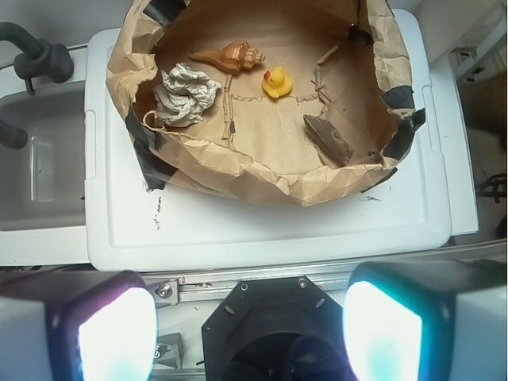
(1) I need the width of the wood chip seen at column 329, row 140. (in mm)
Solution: 25 millimetres
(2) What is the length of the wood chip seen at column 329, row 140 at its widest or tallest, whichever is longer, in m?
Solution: 0.067 metres
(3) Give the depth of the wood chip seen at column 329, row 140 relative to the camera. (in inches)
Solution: 10.8 inches
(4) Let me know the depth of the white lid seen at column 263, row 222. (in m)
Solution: 0.299 metres
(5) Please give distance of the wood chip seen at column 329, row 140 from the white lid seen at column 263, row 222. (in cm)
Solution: 11.4 centimetres
